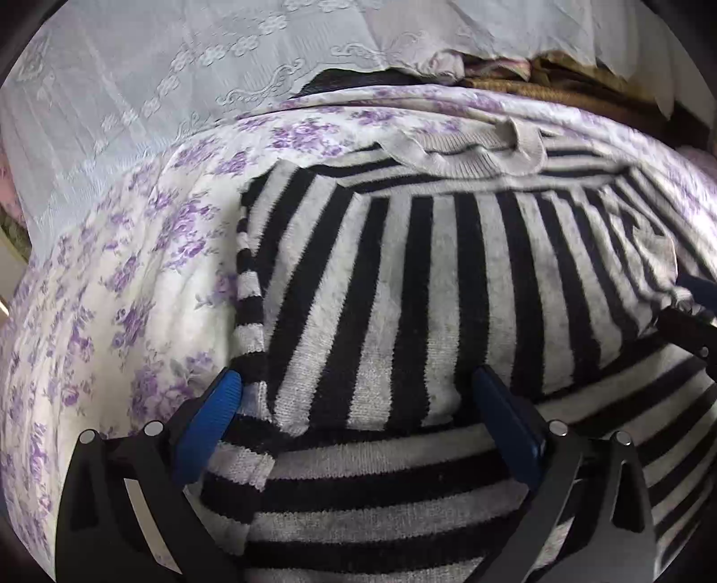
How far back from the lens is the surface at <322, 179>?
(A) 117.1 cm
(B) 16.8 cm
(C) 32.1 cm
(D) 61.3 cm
B
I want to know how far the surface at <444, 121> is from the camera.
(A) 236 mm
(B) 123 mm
A
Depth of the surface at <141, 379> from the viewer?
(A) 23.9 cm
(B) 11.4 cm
B
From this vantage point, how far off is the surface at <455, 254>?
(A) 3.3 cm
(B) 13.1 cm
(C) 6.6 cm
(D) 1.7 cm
B
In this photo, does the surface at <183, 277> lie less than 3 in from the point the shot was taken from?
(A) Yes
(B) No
B
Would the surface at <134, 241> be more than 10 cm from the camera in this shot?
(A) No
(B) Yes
B
